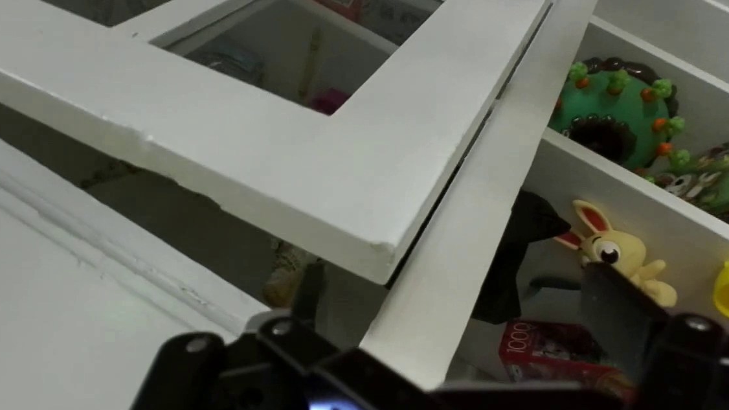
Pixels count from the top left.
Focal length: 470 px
estimated depth of point 54,241 - 216 mm
range point 527,344 to point 54,241 - 508 mm
lens-to-point 680,72 distance - 610 mm
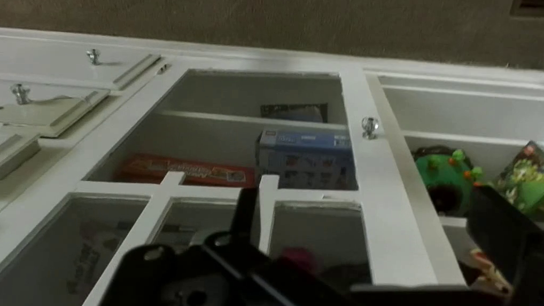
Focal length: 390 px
estimated depth of point 427,170 - 766 mm
range point 417,242 to point 419,75 - 759 mm
lens-to-point 192,82 distance - 1074 mm
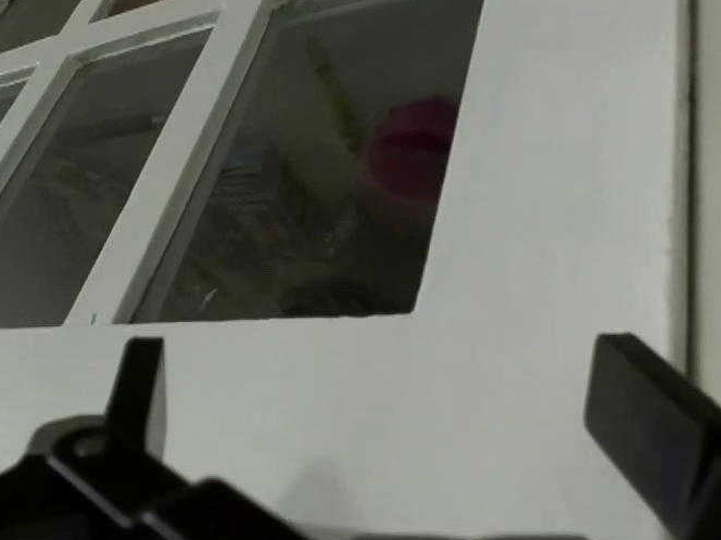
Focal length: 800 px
estimated depth of point 720,518 - 99 mm
range point 720,518 to point 213,201 - 255 mm
lens-to-point 123,426 distance - 121 mm
